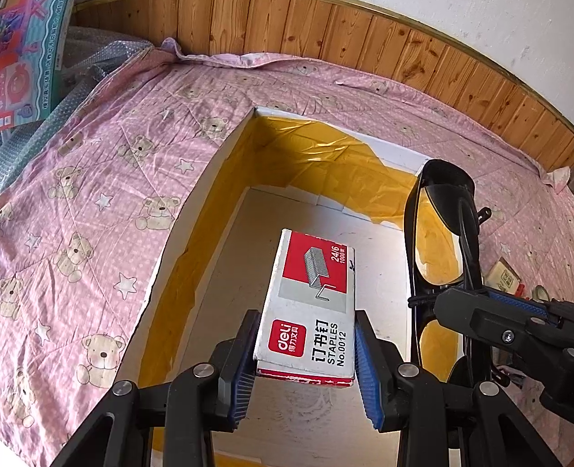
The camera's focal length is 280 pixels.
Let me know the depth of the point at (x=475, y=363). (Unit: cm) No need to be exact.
10 cm
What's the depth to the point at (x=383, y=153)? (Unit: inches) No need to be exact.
11 in
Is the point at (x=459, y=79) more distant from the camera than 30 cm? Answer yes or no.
Yes
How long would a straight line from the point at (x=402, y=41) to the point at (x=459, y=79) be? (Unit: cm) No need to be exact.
18 cm
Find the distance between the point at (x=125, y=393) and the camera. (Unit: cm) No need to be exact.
6 cm
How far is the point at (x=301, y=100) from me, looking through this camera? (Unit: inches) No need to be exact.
20 in
